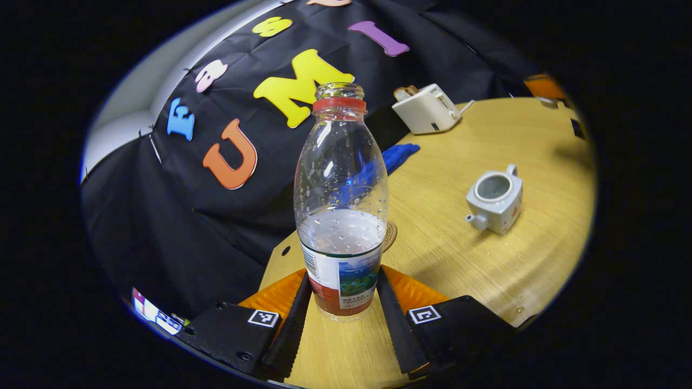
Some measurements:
- Which object has the greater depth, pixel (x=420, y=297) or pixel (x=374, y=103)?
= pixel (x=374, y=103)
- Compute the depth of pixel (x=296, y=113) in camera coordinates. Measure in inches. Number only.
= 23.6
- In this picture, how far from the camera is pixel (x=427, y=302) (inches)? Number only.
= 3.1
- How far from the camera would you say pixel (x=433, y=152) is (inches)? Number only.
= 17.2
- How far is it from pixel (x=296, y=113) over to pixel (x=427, y=302) (inches)? Number only.
= 29.1
- Pixel (x=419, y=236) and pixel (x=330, y=292): which one is nearer to the camera?
= pixel (x=330, y=292)
- Report the point-to-point distance between pixel (x=374, y=103) and pixel (x=420, y=297). Measure in inches. Number only.
= 29.5
